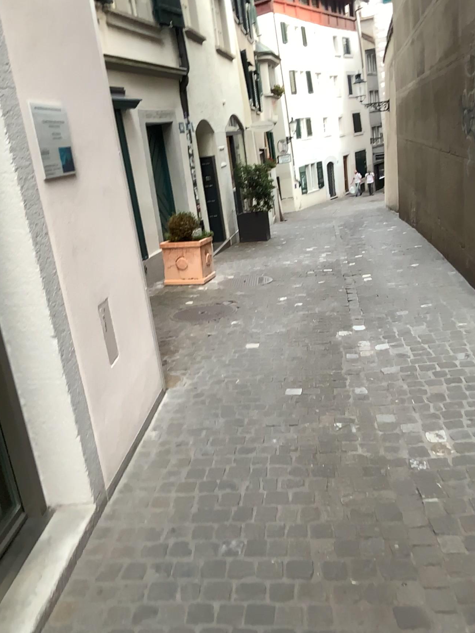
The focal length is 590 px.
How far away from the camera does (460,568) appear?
6.73 ft

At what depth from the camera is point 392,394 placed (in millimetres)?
3482

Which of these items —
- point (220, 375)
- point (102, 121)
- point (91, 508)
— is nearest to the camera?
point (91, 508)

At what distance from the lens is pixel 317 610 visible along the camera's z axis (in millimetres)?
1924

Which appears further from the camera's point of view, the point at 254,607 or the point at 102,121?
the point at 102,121

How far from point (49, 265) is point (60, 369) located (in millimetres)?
420

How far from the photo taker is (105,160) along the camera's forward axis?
3179mm

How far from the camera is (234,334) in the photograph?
196 inches

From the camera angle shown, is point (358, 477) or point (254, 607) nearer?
point (254, 607)

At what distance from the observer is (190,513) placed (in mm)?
2508

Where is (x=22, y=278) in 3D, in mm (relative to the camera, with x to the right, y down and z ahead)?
(-818, -143, 2225)

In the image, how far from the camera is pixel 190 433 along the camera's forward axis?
3.26 m

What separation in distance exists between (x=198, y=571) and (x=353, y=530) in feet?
2.02

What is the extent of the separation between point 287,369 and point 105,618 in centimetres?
231

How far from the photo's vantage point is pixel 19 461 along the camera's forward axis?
239cm

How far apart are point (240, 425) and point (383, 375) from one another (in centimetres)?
107

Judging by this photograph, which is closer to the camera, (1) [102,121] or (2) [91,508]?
(2) [91,508]

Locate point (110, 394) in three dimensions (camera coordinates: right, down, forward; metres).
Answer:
(-0.61, 0.38, 2.84)

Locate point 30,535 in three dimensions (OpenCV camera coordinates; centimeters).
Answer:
(-82, 87, 234)

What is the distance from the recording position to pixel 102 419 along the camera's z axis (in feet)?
8.93

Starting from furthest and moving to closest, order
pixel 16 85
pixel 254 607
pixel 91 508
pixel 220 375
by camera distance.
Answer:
pixel 220 375, pixel 91 508, pixel 16 85, pixel 254 607

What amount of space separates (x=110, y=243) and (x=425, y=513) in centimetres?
198

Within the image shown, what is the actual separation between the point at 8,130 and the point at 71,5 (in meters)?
1.02
